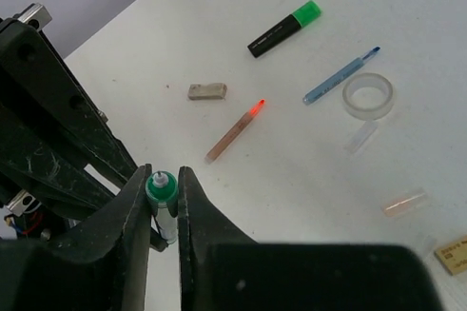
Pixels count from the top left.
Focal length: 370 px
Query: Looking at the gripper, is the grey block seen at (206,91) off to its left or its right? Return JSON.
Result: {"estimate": "right"}
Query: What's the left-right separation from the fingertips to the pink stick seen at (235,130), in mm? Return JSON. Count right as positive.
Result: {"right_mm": 71}
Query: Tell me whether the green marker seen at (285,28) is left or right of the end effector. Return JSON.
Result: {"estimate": "right"}
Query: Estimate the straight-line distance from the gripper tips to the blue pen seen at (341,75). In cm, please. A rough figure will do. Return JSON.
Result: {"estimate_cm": 36}
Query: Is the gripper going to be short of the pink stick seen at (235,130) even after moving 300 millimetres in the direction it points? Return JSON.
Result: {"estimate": false}
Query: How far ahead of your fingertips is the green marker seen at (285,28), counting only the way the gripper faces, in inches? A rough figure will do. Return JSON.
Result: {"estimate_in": 14}
